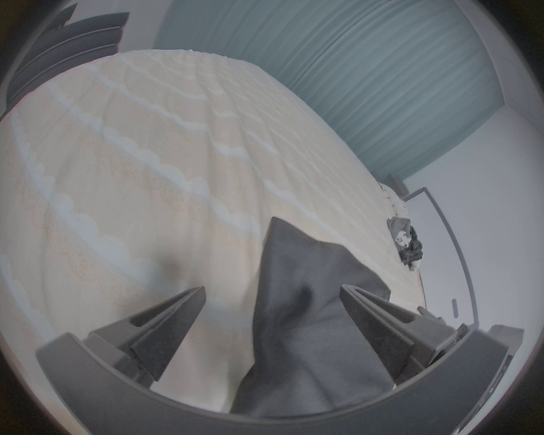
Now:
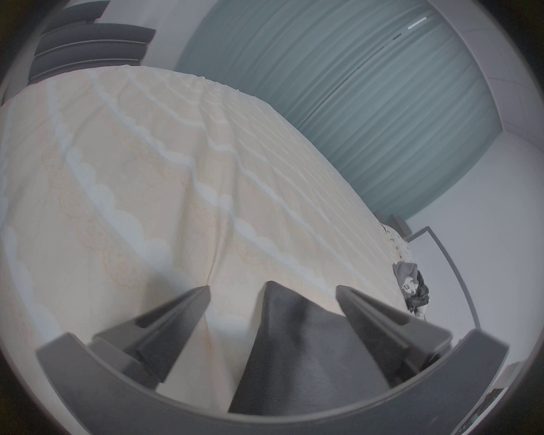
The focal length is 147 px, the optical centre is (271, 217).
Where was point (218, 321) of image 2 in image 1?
[241, 228]
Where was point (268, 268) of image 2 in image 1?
[270, 201]
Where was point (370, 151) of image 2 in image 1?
[366, 109]
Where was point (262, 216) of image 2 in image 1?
[264, 165]
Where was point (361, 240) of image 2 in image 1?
[353, 192]
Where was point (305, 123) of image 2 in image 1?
[297, 83]
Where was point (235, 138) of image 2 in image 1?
[233, 104]
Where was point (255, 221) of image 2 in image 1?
[259, 168]
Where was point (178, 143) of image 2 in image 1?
[191, 114]
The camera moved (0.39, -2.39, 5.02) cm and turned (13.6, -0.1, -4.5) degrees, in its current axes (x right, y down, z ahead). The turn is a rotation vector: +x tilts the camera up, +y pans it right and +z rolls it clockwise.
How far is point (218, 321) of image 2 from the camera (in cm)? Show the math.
In image 1: (241, 228)
Lens distortion: too large to triangulate
Depth ≈ 7.4 cm
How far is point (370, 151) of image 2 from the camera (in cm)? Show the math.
In image 1: (366, 109)
Lens distortion: too large to triangulate
Depth ≈ 119.5 cm
